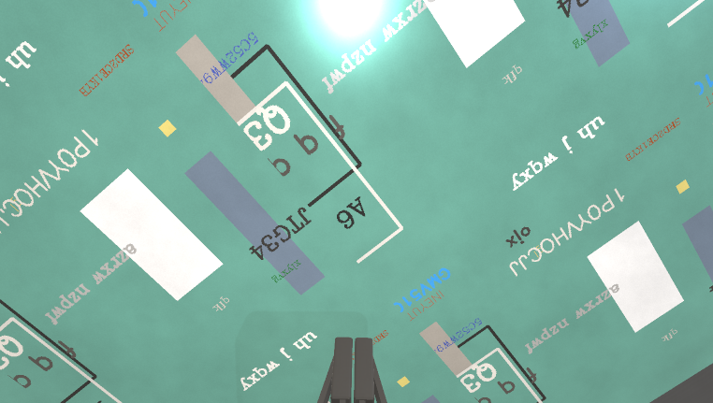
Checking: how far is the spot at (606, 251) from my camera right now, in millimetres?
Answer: 236
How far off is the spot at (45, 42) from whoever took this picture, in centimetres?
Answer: 18.1
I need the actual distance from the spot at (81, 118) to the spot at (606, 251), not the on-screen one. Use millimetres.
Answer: 369
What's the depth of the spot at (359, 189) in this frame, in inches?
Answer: 8.4
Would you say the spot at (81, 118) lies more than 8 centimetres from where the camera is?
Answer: yes
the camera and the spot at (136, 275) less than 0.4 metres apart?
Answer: yes
